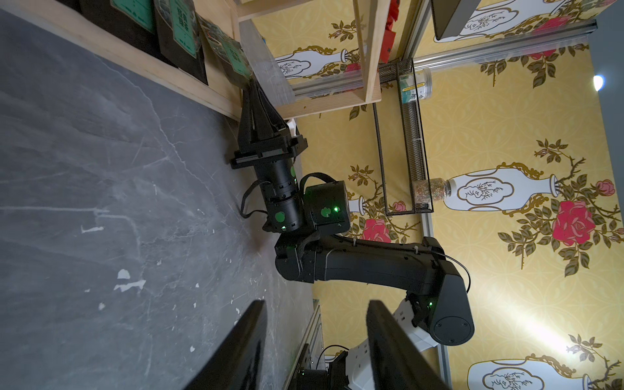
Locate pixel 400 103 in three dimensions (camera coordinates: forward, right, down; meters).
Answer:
(0.689, 0.276, -0.253)

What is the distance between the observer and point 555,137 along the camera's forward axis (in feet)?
2.249

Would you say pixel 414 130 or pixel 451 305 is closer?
pixel 451 305

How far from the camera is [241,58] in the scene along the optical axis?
0.944 feet

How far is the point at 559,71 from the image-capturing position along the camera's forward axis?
0.693 metres

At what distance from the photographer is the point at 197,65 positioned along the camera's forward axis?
24.0 centimetres

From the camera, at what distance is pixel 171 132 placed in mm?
225

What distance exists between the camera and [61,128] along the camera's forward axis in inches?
5.48

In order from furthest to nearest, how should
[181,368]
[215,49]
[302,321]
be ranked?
[302,321] → [215,49] → [181,368]

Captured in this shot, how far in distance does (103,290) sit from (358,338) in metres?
0.813

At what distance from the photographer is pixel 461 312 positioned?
0.318 meters

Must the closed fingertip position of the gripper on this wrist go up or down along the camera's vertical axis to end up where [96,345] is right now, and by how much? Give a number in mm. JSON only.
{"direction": "down", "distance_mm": 47}

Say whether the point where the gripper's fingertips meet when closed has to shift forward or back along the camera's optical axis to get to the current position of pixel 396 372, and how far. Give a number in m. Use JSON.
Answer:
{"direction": "back", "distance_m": 0.031}

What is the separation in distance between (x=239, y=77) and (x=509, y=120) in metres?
0.860

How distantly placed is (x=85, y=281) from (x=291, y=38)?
0.637 m

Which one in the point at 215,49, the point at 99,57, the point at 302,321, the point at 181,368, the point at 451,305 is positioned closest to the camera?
the point at 99,57

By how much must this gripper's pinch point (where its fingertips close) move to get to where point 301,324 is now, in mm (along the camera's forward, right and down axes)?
(475, -32, 283)

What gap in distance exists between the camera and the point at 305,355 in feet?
1.747

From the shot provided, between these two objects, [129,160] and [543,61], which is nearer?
[129,160]

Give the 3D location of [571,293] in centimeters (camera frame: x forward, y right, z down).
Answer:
(66.0, 78.5, 29.8)

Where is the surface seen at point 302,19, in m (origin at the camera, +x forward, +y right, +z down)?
(0.537, -0.028, -0.391)

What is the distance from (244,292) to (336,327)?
0.593 metres

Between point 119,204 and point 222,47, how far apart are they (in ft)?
0.662

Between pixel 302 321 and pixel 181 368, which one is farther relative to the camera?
pixel 302 321

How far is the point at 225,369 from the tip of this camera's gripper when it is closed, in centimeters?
4.3

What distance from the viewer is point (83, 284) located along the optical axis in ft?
0.465

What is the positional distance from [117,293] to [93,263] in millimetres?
28
